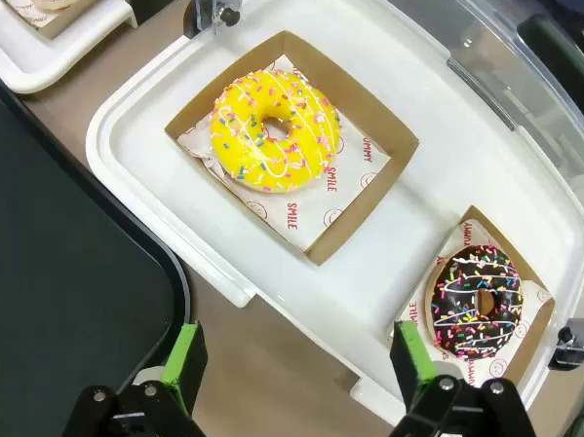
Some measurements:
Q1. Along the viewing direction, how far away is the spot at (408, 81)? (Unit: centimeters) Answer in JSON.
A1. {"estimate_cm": 26.7}

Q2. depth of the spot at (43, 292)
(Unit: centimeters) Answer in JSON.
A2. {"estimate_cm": 22.9}

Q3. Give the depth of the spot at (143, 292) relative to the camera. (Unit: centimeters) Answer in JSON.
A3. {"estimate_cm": 23.1}

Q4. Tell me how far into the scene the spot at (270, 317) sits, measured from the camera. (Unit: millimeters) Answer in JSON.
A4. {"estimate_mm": 226}

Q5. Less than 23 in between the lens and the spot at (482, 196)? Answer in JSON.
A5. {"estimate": true}

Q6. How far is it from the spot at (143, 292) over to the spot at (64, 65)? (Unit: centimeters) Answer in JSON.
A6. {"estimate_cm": 20.3}

